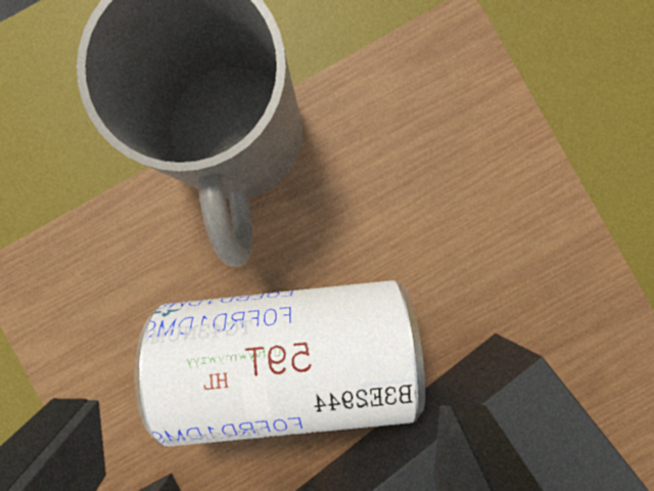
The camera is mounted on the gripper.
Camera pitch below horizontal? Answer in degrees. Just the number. 89
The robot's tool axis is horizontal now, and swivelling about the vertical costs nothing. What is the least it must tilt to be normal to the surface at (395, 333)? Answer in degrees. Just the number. 65
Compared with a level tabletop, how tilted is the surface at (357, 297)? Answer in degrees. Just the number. 61
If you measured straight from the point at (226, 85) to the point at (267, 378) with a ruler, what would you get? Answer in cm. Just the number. 16
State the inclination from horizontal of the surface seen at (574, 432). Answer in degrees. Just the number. 0
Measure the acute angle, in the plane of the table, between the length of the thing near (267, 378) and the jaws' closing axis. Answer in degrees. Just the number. 7
